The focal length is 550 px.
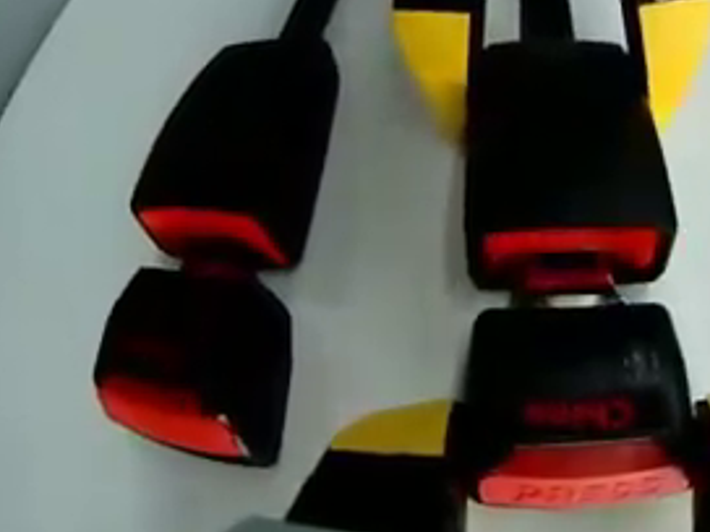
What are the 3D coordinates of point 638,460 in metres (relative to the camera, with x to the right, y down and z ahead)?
(0.055, 0.044, 0.101)

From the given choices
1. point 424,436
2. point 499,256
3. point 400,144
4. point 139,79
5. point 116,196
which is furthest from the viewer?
point 139,79

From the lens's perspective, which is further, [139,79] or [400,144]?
[139,79]

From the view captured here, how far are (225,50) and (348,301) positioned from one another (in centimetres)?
9.6

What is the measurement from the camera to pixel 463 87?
0.148 meters

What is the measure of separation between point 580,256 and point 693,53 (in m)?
0.065

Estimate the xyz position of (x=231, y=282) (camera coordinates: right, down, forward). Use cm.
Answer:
(-3.4, 0.5, 14.8)

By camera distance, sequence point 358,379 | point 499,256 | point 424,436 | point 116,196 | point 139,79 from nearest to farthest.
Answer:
point 424,436, point 499,256, point 358,379, point 116,196, point 139,79

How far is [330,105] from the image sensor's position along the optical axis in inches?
6.79

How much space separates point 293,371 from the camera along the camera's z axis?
156mm

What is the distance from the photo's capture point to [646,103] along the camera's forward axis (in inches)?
5.06

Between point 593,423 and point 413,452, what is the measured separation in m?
0.040

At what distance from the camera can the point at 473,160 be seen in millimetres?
136

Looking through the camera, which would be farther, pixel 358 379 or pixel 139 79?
pixel 139 79

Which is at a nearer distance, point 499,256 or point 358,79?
point 499,256

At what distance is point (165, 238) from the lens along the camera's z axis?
161mm

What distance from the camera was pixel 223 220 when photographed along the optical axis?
0.483 ft

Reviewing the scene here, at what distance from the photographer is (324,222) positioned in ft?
0.561

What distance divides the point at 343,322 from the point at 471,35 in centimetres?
8.7

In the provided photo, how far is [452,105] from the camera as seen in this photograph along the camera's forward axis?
153 millimetres

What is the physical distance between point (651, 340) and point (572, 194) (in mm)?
39

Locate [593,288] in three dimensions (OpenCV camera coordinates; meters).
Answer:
(0.058, 0.006, 0.126)
